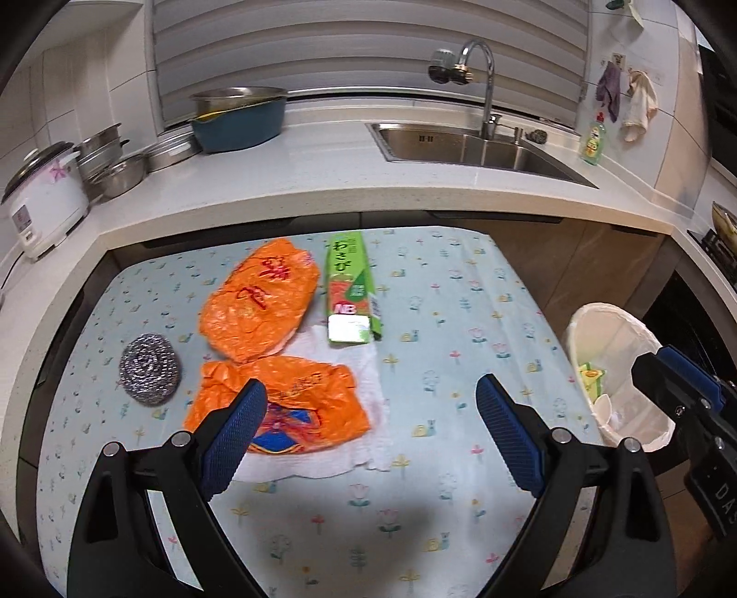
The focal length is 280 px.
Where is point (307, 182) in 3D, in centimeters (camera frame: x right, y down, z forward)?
(-9.6, -17.8, 40.2)

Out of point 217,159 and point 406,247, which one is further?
point 217,159

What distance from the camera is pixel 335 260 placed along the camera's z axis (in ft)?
1.083

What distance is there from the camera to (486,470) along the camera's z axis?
183 millimetres

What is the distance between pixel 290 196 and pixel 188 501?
1.293 feet

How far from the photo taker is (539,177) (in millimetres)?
483

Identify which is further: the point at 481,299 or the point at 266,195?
the point at 266,195

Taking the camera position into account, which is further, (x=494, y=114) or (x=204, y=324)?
(x=494, y=114)

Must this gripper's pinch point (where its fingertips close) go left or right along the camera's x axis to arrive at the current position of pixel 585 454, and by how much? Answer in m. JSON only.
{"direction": "right", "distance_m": 0.062}

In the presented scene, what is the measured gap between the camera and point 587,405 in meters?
0.214

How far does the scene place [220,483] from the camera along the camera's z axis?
2.50 inches

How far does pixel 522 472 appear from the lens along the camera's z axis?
6.5 centimetres

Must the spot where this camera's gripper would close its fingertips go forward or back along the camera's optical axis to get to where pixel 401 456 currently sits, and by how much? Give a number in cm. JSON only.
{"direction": "forward", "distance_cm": 6.7}

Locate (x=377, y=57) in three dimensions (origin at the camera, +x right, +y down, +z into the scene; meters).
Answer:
(0.026, -0.775, 0.668)

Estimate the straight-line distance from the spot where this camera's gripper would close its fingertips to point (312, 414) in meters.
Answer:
0.115

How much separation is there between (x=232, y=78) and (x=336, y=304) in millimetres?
914

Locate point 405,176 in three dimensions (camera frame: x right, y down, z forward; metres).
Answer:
(0.056, -0.193, 0.418)

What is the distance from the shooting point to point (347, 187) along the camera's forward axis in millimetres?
385

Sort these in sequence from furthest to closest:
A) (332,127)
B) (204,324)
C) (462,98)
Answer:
(462,98) > (332,127) > (204,324)

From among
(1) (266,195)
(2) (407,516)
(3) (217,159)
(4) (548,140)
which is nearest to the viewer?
(2) (407,516)

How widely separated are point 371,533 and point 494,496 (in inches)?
3.88

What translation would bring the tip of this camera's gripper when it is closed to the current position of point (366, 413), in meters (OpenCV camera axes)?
(-0.002, 0.061, 0.091)

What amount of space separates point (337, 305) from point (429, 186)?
0.245 meters

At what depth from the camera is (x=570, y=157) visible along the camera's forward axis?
0.746 metres

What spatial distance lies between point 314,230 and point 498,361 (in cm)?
32.5

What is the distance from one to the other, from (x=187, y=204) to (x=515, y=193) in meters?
0.542

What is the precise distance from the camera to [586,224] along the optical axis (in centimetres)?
48.3
